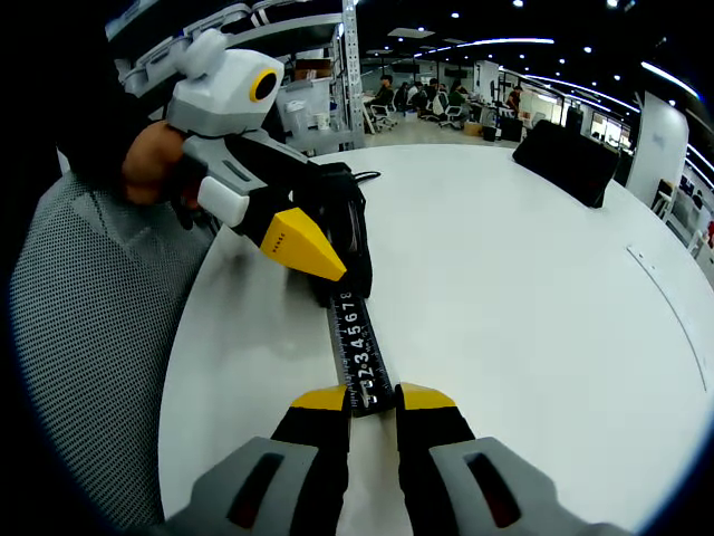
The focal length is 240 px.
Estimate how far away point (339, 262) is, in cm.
13.0
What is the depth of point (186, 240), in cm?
22.3
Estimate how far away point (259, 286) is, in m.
0.191
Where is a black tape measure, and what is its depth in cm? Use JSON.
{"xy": [365, 376], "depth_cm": 11.5}
